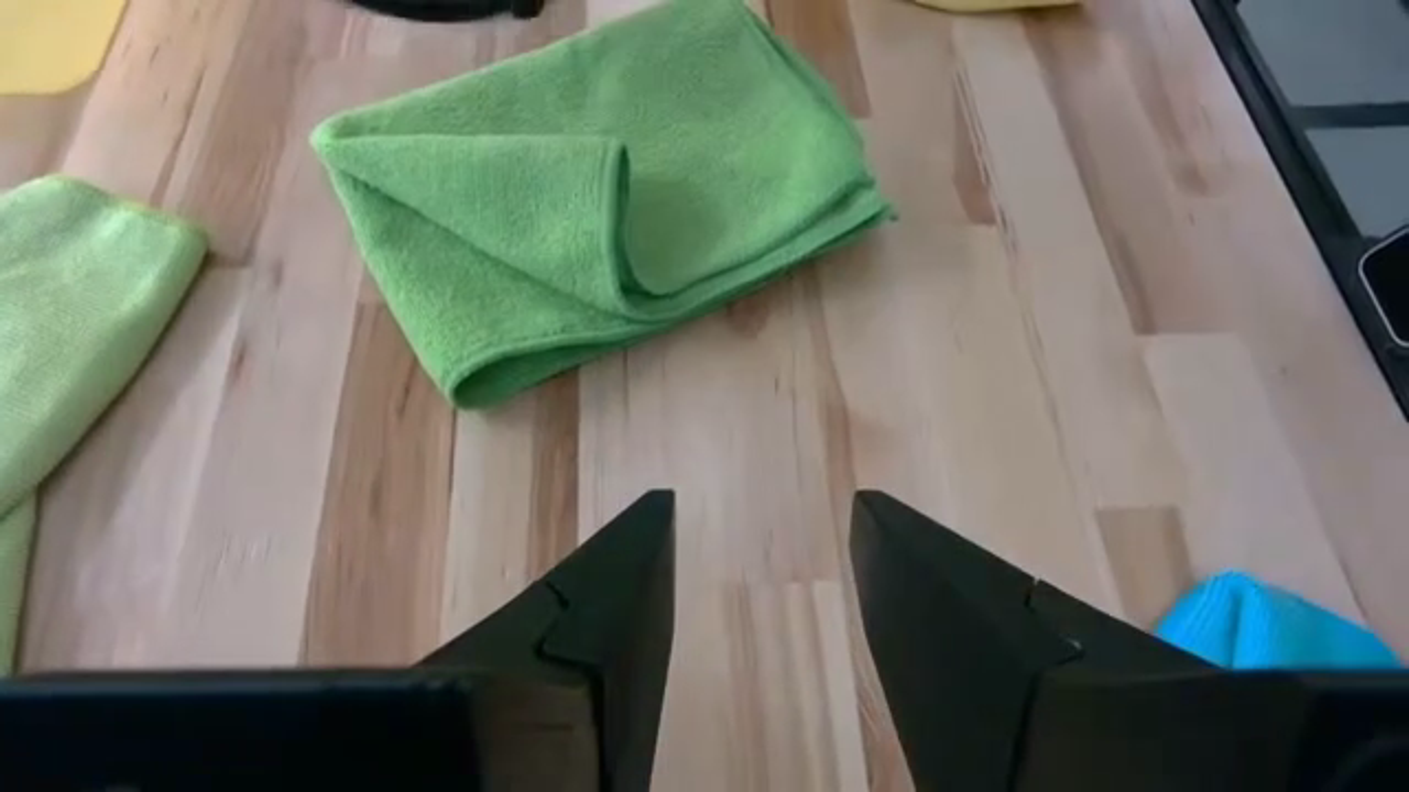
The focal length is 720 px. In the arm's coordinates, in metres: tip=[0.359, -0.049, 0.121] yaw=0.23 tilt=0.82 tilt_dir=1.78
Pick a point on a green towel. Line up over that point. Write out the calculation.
Green towel: at (588, 188)
Where the gripper would land: (731, 650)
Error right in the image ≈ -0.050 m
Error up in the image ≈ 0.148 m
Image right, in the arm's axes = (cos(yaw), sin(yaw)) = (cos(0.23), sin(0.23)) = (0.974, 0.228)
Image up, in the arm's axes = (-sin(yaw), cos(yaw)) = (-0.228, 0.974)
Move = error right * image right + error up * image up = -0.050 * (0.974, 0.228) + 0.148 * (-0.228, 0.974) = (-0.082, 0.133) m
New position = tip + move = (0.359, -0.049) + (-0.082, 0.133) = (0.277, 0.084) m
Length of the move = sqrt((-0.082)^2 + 0.133^2) = 0.156 m
Lined up before the move (within 0.02 m)? 0.156 >= 0.02, so no
